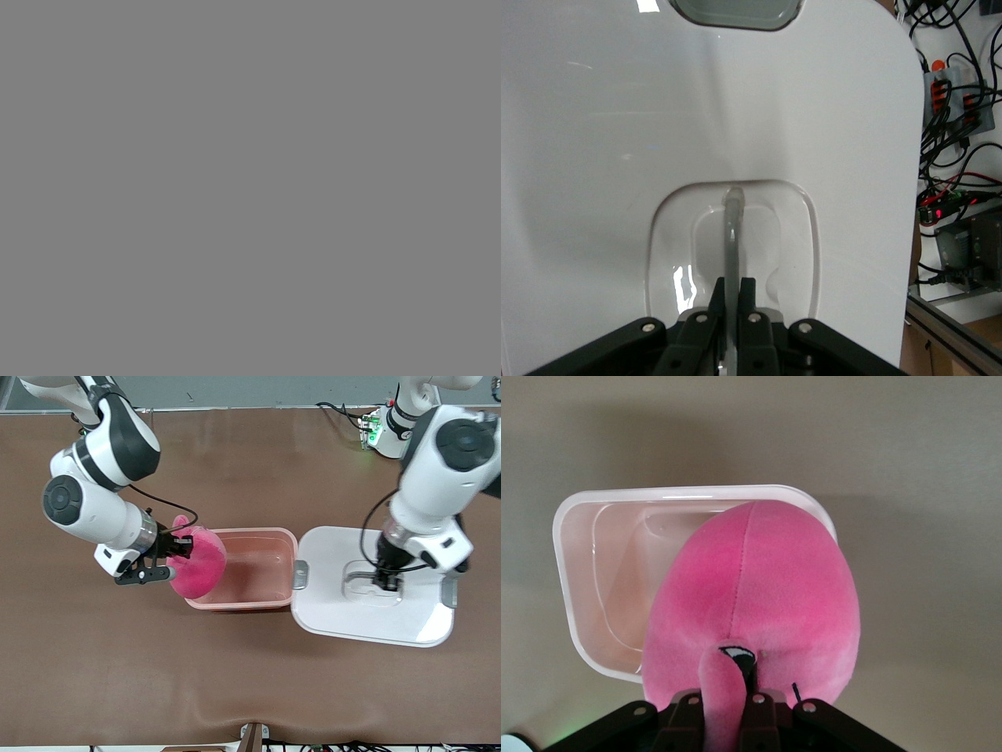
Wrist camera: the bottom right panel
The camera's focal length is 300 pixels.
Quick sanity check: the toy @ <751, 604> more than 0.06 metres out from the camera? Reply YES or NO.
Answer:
YES
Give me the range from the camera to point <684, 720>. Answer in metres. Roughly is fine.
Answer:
0.10
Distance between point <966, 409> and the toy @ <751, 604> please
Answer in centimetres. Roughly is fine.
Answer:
36
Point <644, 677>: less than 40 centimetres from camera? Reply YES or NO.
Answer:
YES
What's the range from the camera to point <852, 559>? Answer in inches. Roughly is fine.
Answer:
16
